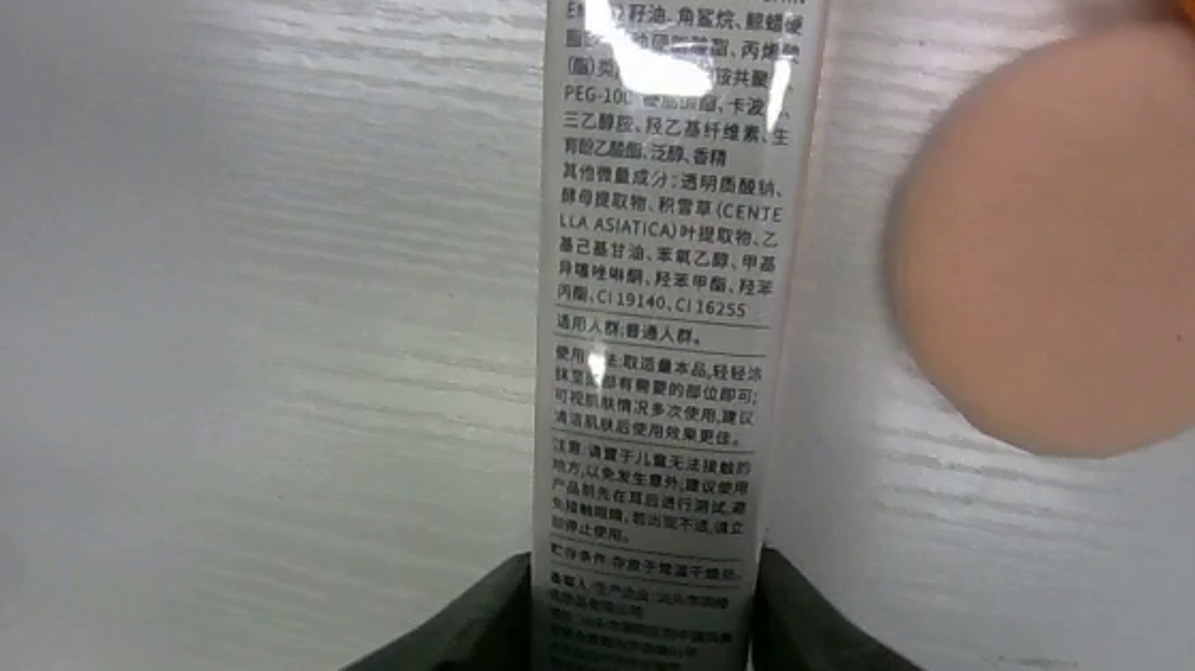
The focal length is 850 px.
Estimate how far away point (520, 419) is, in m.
0.15
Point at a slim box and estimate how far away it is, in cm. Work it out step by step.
Pixel: (672, 266)
Edges: (537, 381), (772, 388)
Span in pixels = √((772 - 537)² + (388 - 381)²) = 235 px
Real span ≈ 3.1 cm
Distance from the camera = focal length · real span / span in pixels = 850 · 3.1 / 235 = 11.2 cm
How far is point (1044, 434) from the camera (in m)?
0.13
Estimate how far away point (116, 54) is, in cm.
13.1
